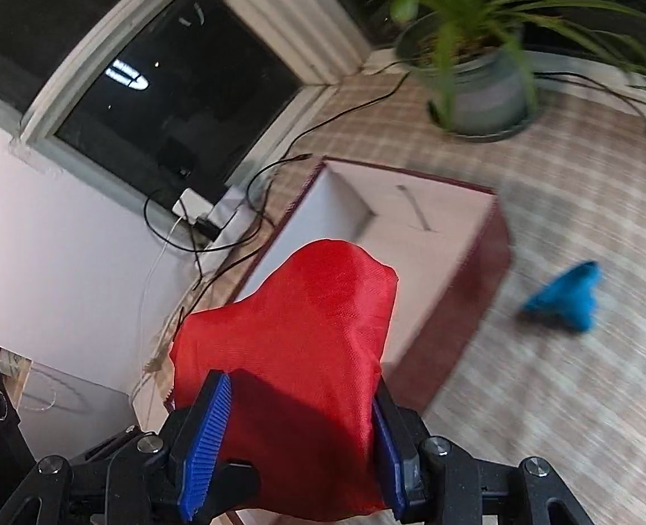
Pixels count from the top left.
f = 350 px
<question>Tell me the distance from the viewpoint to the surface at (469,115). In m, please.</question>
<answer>About 0.339 m</answer>
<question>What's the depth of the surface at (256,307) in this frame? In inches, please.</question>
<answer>About 5.0 in</answer>
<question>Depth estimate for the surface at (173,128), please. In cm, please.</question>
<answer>About 50.9 cm</answer>
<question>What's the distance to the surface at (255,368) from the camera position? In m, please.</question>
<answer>About 0.111 m</answer>
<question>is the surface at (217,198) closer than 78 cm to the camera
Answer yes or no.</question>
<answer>Yes</answer>
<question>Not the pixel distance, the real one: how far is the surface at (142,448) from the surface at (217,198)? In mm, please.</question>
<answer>About 500 mm</answer>
